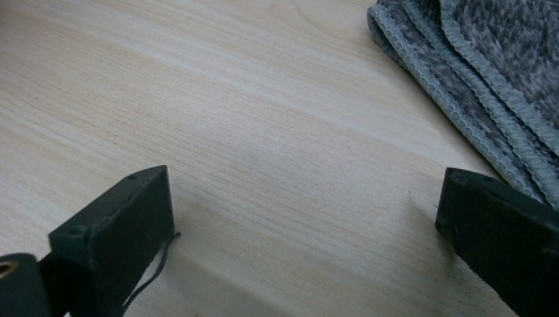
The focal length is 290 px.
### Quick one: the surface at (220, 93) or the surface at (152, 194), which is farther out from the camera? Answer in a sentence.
Out of the surface at (152, 194) and the surface at (220, 93), the one further from the camera is the surface at (220, 93).

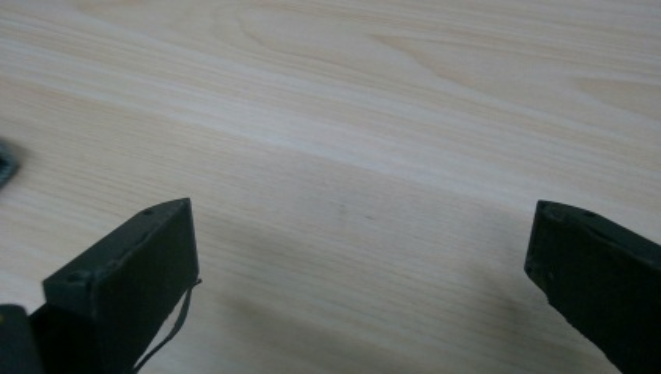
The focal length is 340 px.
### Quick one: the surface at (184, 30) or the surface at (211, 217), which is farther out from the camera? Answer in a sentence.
Out of the surface at (211, 217) and the surface at (184, 30), the one further from the camera is the surface at (184, 30).

